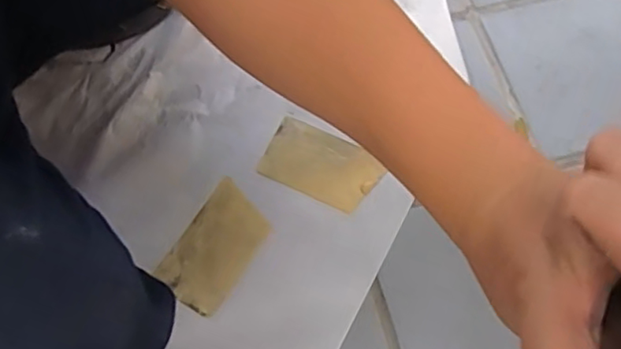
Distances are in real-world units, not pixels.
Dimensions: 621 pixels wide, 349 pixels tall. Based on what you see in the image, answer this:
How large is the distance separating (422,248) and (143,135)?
0.319 m

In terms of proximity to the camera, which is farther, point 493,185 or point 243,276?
point 243,276

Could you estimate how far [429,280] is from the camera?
0.605m

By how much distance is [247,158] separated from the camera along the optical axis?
24.95 inches

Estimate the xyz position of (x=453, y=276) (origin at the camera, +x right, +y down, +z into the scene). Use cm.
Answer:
(14.4, 10.3, 59.8)

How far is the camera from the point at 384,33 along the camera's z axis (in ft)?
0.986

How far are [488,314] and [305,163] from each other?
23.8 cm

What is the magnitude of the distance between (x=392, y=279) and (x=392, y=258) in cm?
2.2

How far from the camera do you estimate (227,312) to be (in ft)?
1.911

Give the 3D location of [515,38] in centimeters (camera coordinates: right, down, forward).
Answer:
(24.1, -16.0, 69.5)

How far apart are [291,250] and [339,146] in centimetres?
12.5

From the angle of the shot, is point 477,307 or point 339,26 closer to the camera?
point 339,26

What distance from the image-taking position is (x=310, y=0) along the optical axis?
0.986ft

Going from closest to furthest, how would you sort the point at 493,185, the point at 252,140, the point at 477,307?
the point at 493,185, the point at 477,307, the point at 252,140

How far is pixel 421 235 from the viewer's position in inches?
24.26

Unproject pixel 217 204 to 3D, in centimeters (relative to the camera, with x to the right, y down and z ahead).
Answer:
(-9.7, 3.1, 61.7)

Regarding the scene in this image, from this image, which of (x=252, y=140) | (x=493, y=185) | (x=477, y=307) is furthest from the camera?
(x=252, y=140)

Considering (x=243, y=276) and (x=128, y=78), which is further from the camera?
(x=128, y=78)

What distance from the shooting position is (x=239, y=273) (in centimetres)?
59.1

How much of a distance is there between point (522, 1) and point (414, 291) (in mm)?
373

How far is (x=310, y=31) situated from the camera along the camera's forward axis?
302 millimetres

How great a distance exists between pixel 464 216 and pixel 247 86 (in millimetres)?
433

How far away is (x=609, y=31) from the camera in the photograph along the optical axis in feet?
2.238
